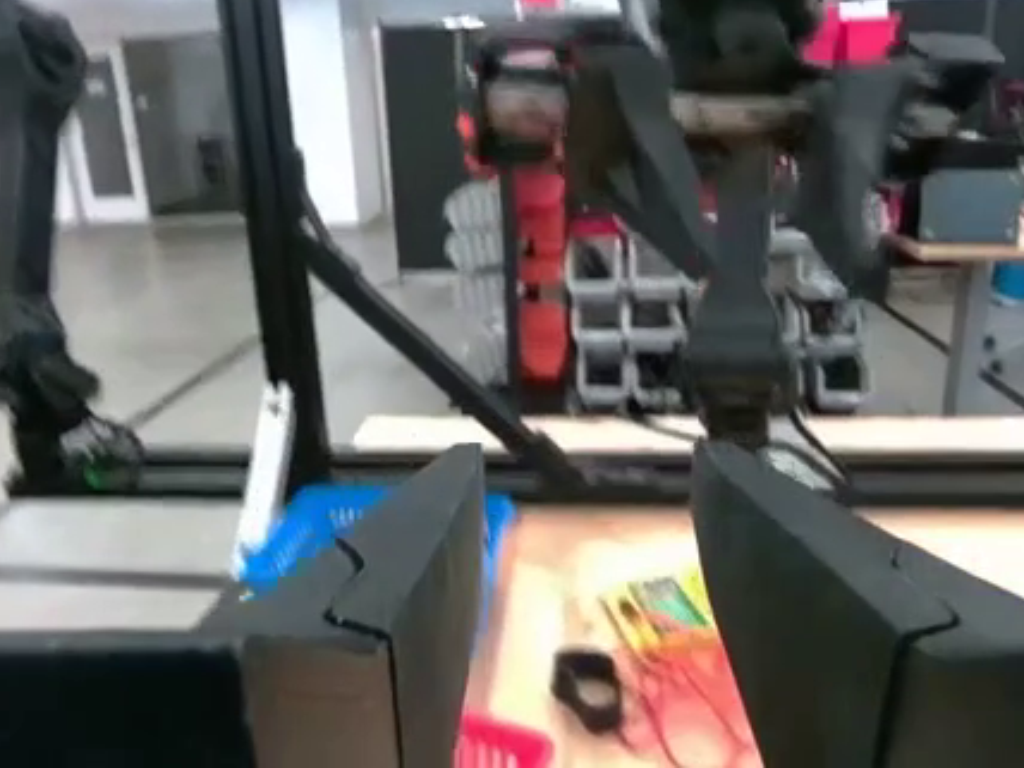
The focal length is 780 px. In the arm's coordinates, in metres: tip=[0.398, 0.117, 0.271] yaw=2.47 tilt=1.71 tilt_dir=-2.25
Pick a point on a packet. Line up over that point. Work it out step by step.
Packet: at (663, 608)
Where the gripper would land: below the image
Offset right in the image ≈ 0.072 m
Offset up in the image ≈ 0.341 m
Image right, in the arm's axes = (cos(yaw), sin(yaw)) = (cos(2.47), sin(2.47)) = (-0.783, 0.622)
Image up, in the arm's axes = (-sin(yaw), cos(yaw)) = (-0.622, -0.783)
Move = offset right × image right + offset up × image up = 0.072 × (-0.783, 0.622) + 0.341 × (-0.622, -0.783) = (-0.268, -0.222) m
Target = tip + move = (0.398, 0.117) + (-0.268, -0.222) = (0.130, -0.105) m
Length of the move = √((-0.268)² + (-0.222)²) = 0.348 m
Lined up to begin with (within 0.02 m)? 0.348 ≥ 0.02, so no
